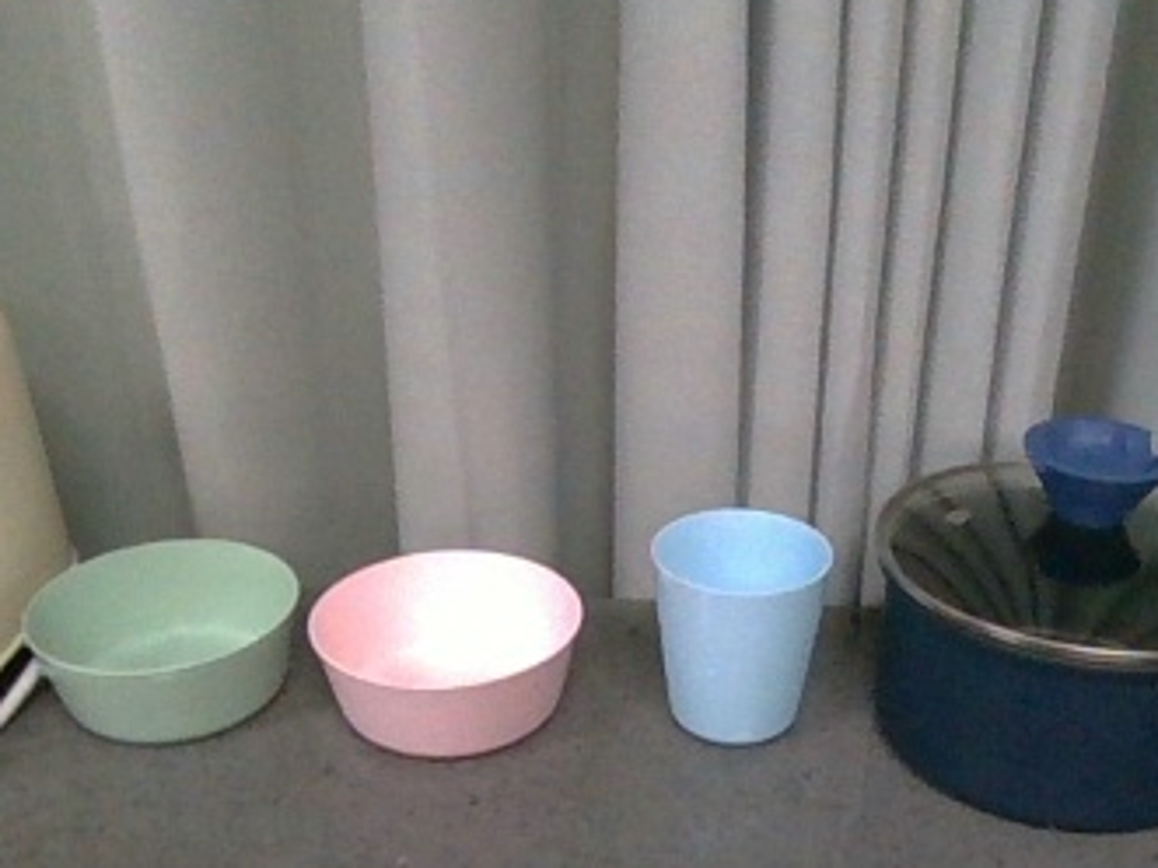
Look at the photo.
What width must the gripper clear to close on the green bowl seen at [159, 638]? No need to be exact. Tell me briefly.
Somewhere near 111 millimetres.
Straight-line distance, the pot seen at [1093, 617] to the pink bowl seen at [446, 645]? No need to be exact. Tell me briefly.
Close to 287 millimetres.
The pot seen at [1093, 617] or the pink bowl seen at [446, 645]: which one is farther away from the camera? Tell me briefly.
The pink bowl.
